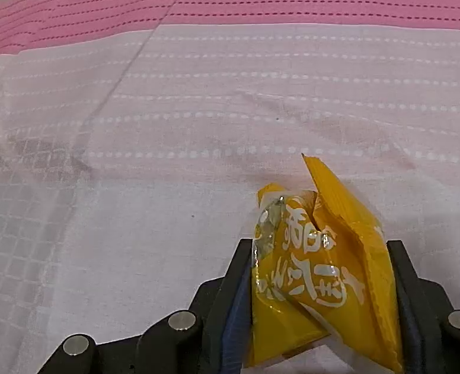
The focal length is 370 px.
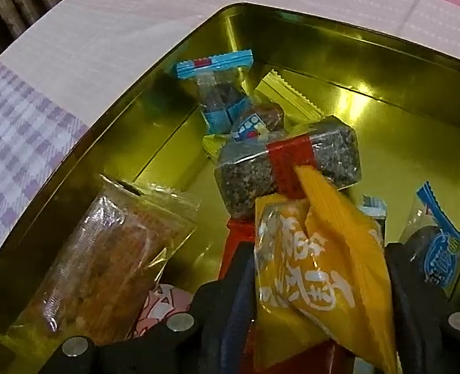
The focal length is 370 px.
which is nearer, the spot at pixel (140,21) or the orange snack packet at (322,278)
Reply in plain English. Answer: I'd say the orange snack packet at (322,278).
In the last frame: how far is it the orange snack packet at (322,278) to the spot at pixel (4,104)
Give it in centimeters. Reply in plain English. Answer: It comes to 34.1 cm.
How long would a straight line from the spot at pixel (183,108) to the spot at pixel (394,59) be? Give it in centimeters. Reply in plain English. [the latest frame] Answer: It's about 12.1 cm.
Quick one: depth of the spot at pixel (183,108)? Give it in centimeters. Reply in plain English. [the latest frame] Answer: It's roughly 21.1 cm from the lens.
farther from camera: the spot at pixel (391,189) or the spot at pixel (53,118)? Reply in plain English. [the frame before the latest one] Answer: The spot at pixel (53,118) is farther.
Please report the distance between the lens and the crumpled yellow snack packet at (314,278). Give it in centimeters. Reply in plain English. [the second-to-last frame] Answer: Estimated at 8.5 cm.
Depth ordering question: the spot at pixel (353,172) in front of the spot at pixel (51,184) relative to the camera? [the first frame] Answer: yes
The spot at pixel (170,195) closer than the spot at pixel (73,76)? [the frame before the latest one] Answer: yes
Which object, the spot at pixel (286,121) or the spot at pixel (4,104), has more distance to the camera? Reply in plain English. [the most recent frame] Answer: The spot at pixel (4,104) is farther.
